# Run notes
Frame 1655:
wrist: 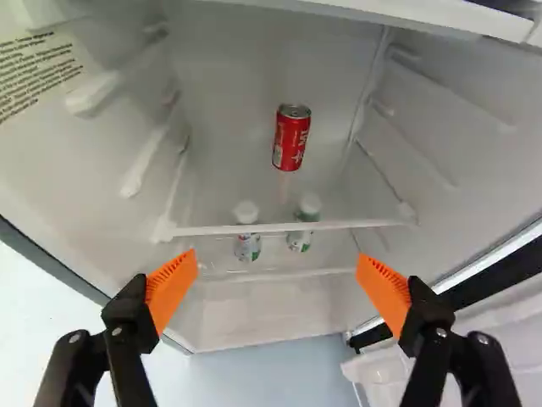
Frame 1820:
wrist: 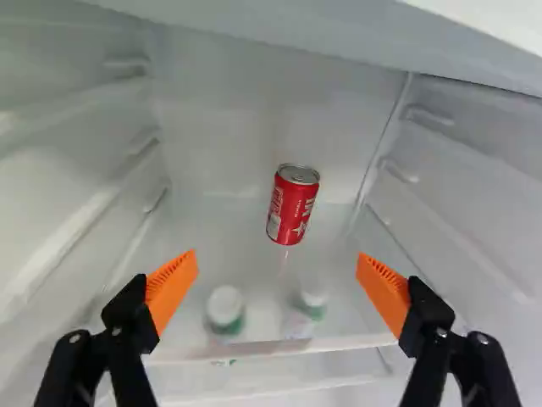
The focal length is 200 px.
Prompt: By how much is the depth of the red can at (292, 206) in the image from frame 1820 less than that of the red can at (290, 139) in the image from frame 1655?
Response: 8.2 cm

